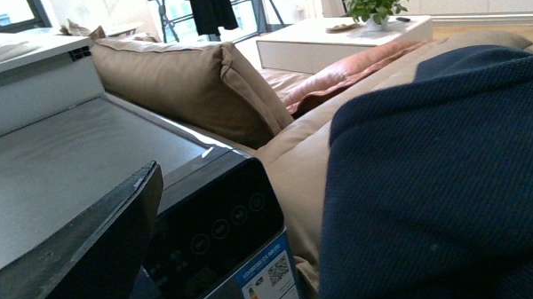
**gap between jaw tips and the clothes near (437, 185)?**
3.8 centimetres

